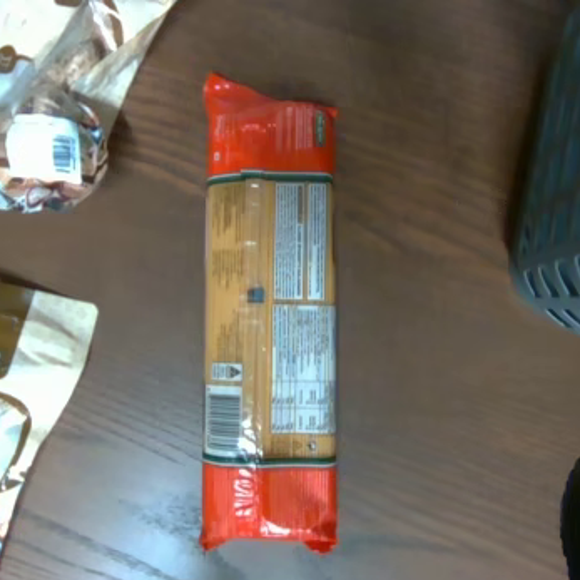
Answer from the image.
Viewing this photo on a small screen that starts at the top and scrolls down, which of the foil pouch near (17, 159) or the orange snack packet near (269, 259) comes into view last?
The orange snack packet
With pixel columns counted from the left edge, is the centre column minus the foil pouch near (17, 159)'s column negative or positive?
Positive
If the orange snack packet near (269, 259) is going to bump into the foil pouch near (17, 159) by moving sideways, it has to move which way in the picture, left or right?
Left
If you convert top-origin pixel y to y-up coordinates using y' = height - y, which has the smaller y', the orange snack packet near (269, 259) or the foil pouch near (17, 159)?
The orange snack packet
